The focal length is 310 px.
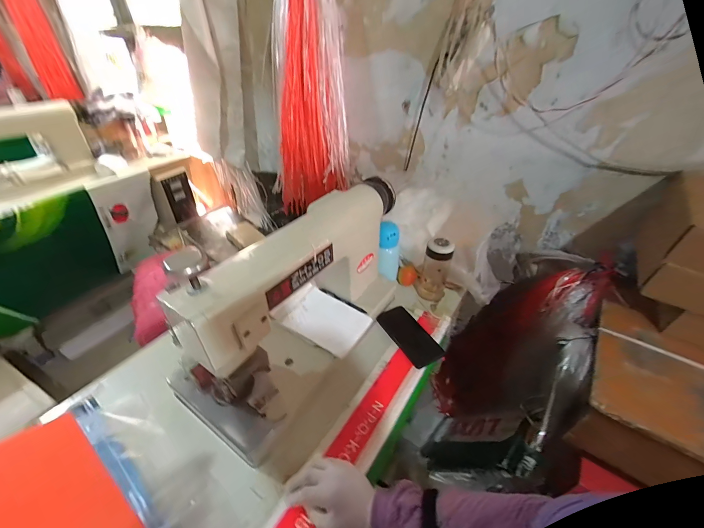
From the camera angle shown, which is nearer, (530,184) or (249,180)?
(530,184)

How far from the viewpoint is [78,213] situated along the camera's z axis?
1.286 meters

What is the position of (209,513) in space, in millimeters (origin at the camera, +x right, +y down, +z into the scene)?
(-214, 373, 465)

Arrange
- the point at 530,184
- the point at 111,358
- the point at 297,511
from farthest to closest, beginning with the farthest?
the point at 111,358 → the point at 530,184 → the point at 297,511

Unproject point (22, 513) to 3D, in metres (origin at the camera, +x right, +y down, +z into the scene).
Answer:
(-0.447, 0.338, 0.421)

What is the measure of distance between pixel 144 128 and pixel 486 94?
1.524m

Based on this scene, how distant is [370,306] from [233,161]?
1138mm

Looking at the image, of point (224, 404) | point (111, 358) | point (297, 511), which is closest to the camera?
point (297, 511)

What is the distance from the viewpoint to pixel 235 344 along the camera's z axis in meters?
0.464

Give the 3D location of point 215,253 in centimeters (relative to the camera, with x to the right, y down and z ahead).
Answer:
(-60.4, -4.8, 137.4)

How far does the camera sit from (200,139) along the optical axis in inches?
57.85

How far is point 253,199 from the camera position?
5.220ft

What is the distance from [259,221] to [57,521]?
4.592 feet

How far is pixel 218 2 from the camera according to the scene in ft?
3.663

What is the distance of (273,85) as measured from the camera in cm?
106.1

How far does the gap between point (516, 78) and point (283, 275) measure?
791 mm

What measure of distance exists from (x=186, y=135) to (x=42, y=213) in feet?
2.851

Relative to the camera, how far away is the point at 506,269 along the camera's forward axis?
1.047m

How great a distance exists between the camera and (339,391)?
2.056 ft

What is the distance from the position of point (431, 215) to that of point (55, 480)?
0.949 m

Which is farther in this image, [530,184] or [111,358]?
[111,358]

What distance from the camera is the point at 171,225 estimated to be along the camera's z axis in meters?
1.619

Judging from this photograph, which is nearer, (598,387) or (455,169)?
(598,387)
